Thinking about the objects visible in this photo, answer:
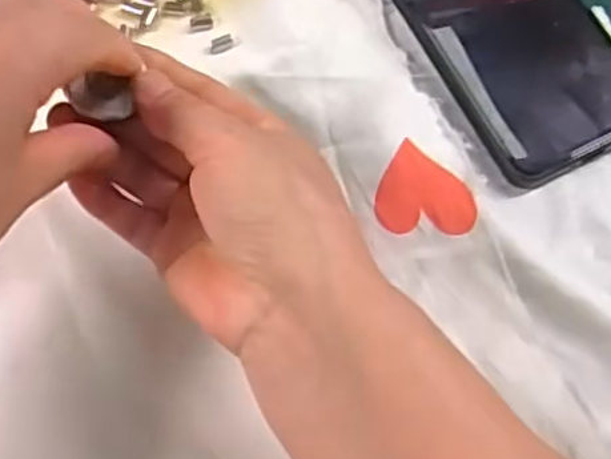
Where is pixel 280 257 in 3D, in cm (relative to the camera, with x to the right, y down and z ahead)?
(-0.8, 0.9, 23.4)

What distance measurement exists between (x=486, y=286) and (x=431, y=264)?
24 millimetres

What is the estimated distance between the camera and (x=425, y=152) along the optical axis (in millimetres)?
346

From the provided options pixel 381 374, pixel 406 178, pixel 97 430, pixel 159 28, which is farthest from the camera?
pixel 159 28

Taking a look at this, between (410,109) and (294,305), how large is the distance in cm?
15.5

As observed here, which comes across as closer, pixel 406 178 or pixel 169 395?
pixel 169 395

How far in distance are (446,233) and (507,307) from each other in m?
0.04

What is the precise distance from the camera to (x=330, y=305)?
23.0cm

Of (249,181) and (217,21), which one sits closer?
(249,181)

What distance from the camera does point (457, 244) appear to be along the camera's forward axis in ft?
1.09

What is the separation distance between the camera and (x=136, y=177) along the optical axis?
0.982ft

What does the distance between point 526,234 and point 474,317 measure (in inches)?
1.86

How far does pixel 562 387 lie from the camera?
310mm

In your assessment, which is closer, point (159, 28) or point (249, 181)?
point (249, 181)

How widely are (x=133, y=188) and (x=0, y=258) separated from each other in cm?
7.5

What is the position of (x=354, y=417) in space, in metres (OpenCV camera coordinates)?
(0.014, 0.056, 0.229)

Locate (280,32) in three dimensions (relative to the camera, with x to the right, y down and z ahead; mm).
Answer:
(-12, -92, 380)

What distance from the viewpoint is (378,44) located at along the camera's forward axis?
378 millimetres

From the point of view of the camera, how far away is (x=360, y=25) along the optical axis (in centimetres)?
38.1

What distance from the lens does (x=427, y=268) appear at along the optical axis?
0.33m

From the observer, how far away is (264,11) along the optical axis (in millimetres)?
385

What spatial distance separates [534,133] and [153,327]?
186 mm

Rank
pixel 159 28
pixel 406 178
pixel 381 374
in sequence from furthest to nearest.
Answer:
pixel 159 28 → pixel 406 178 → pixel 381 374
